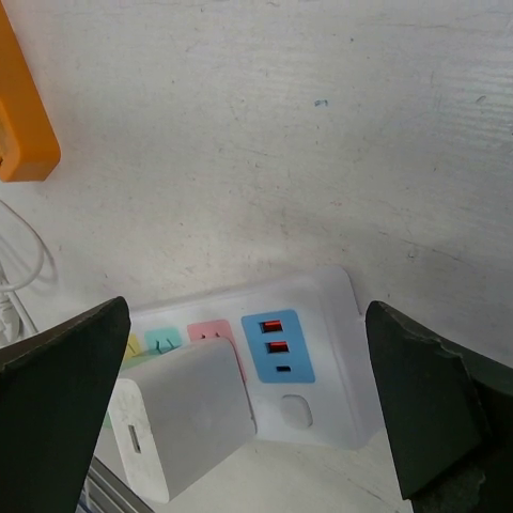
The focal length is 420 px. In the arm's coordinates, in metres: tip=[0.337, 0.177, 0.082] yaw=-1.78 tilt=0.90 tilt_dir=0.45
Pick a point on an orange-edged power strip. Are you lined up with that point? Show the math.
Orange-edged power strip: at (18, 133)
Going straight down, the gripper lands at: (301, 287)
Gap right in the image: about -0.245 m
Gap up in the image: about 0.075 m
Image right, in the arm's axes = (cos(yaw), sin(yaw)) = (cos(-1.78), sin(-1.78)) = (-0.208, -0.978)
Image up, in the arm's axes = (-sin(yaw), cos(yaw)) = (0.978, -0.208)
Move = gap right * image right + gap up * image up = -0.245 * (-0.208, -0.978) + 0.075 * (0.978, -0.208) = (0.124, 0.224) m
Target = tip + move = (0.337, 0.177) + (0.124, 0.224) = (0.461, 0.401) m
Distance to move = sqrt(0.124^2 + 0.224^2) = 0.256 m
Lined up (within 0.02 m)? 0.256 >= 0.02, so no
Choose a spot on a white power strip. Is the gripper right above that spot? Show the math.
White power strip: at (296, 331)
Going straight down, the gripper lands at: (301, 287)
Gap right in the image: about -0.002 m
Gap up in the image: about -0.020 m
Image right, in the arm's axes = (cos(yaw), sin(yaw)) = (cos(-1.78), sin(-1.78)) = (-0.208, -0.978)
Image up, in the arm's axes = (-sin(yaw), cos(yaw)) = (0.978, -0.208)
Move = gap right * image right + gap up * image up = -0.002 * (-0.208, -0.978) + (-0.020) * (0.978, -0.208) = (-0.019, 0.006) m
Target = tip + move = (0.337, 0.177) + (-0.019, 0.006) = (0.318, 0.183) m
Distance to move = sqrt((-0.019)^2 + 0.006^2) = 0.01992 m
Lined up (within 0.02 m)? 0.01992 < 0.02, so yes
